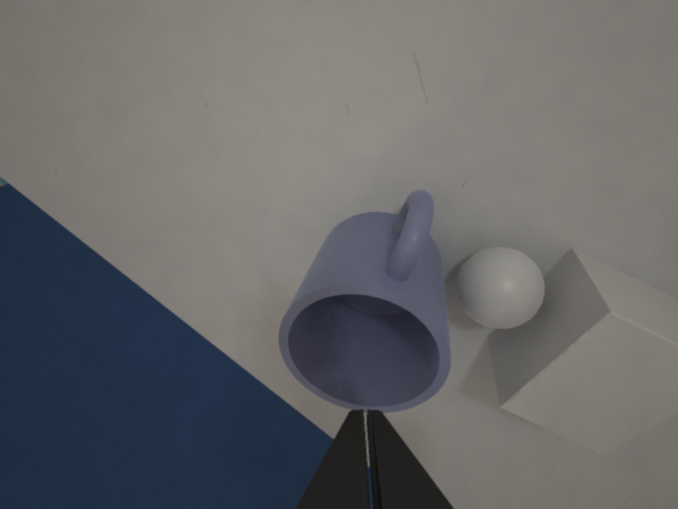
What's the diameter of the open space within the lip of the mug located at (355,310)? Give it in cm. 6 centimetres
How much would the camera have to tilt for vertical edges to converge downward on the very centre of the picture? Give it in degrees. 33 deg
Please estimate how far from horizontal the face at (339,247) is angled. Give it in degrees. 88 deg
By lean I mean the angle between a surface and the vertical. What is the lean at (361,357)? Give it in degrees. 1 deg
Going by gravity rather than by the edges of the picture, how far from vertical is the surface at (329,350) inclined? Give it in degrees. 1 deg
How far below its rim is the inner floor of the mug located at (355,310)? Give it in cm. 6 centimetres
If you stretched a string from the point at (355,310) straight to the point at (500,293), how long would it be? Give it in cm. 9 centimetres
